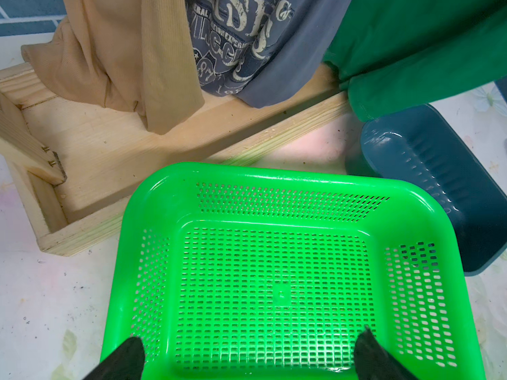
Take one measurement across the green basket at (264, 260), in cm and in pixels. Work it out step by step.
Real size ≈ 36.5 cm
Edges: (113, 280), (464, 280)
Size in pixels = 464 − 113 = 351 px
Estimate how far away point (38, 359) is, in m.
0.266
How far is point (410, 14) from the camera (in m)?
0.251
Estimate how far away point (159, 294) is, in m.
0.273
